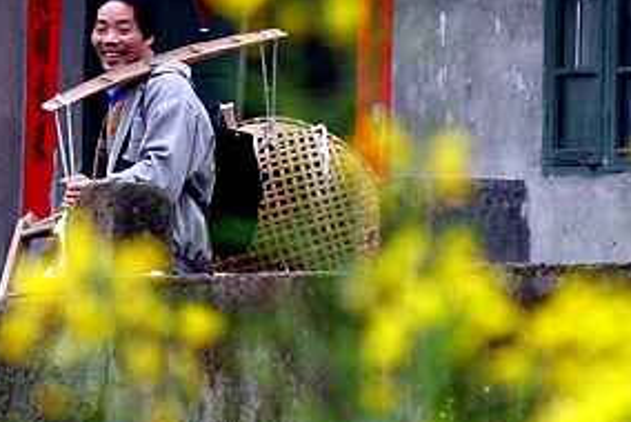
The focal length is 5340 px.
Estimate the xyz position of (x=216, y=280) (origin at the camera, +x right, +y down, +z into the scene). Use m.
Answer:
(-0.25, 0.18, 13.59)

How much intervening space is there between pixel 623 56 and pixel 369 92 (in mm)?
1508

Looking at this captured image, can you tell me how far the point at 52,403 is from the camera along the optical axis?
14313 mm

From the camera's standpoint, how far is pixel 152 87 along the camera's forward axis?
614 inches

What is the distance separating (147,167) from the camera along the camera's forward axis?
15.0m

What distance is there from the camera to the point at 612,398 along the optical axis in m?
5.96

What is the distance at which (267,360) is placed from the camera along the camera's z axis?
42.8 feet

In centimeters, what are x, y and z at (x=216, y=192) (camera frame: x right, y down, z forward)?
(-29, -6, 1579)

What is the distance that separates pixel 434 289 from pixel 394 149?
110cm

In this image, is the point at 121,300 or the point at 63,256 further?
the point at 63,256

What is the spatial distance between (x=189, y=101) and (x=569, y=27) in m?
4.99

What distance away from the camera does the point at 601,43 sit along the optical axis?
1995 cm

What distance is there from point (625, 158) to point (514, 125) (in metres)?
0.74

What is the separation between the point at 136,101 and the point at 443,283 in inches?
331

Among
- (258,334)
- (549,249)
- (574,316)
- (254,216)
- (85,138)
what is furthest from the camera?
(85,138)

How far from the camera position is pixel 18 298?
580 inches

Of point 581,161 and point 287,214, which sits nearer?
point 287,214

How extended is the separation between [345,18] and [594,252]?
11991 mm

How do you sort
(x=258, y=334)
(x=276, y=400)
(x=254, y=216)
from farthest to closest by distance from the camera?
(x=254, y=216)
(x=276, y=400)
(x=258, y=334)

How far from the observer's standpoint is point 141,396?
13803 millimetres

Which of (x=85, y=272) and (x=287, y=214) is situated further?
(x=287, y=214)

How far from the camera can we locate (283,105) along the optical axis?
341 inches

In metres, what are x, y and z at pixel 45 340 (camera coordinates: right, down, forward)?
(-0.73, 0.35, 14.40)
